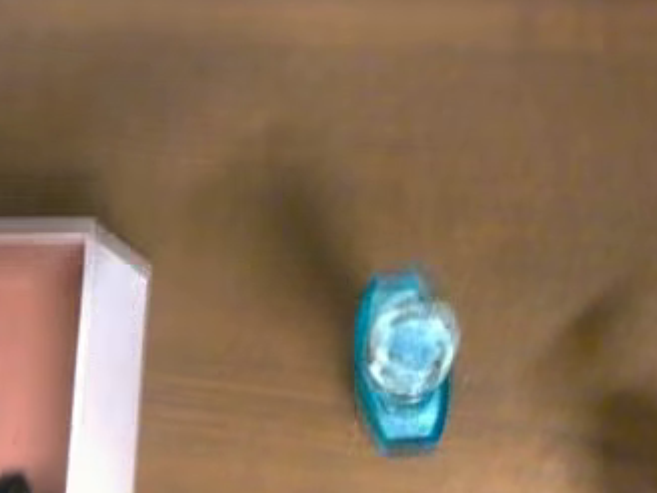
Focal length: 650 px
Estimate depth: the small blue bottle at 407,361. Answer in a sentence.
By my estimate, the small blue bottle at 407,361 is 0.223 meters from the camera.
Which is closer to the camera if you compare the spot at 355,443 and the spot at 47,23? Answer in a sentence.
Of the spot at 355,443 and the spot at 47,23, the lower depth value goes to the spot at 355,443.
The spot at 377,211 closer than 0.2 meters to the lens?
nope
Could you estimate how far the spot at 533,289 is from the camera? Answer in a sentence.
The camera sees the spot at 533,289 at a depth of 0.408 meters.
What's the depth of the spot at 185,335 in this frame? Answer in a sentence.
The depth at the spot at 185,335 is 0.411 meters.
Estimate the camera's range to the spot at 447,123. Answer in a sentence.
The estimated depth of the spot at 447,123 from the camera is 0.445 meters.
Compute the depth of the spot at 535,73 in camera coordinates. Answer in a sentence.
Seen from the camera, the spot at 535,73 lies at a depth of 0.453 meters.
